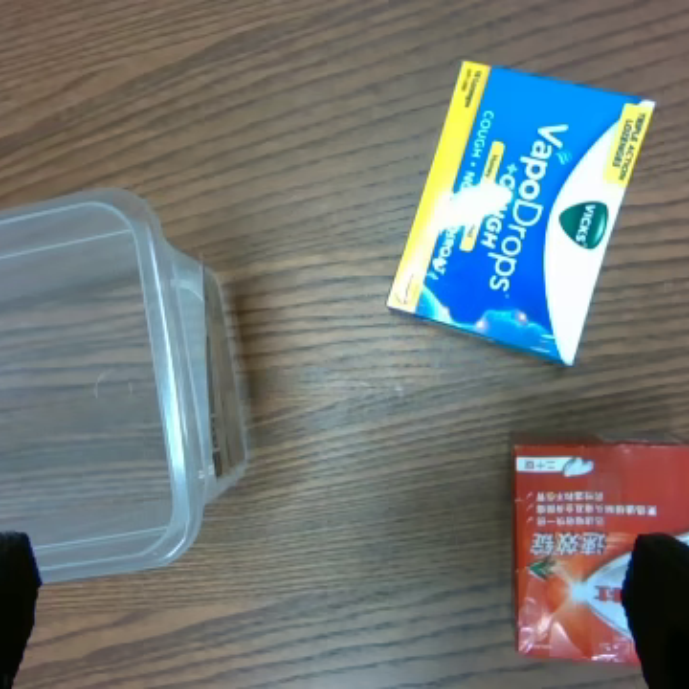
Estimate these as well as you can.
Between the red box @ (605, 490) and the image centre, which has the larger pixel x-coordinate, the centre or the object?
The object
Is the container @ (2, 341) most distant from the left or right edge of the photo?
Right
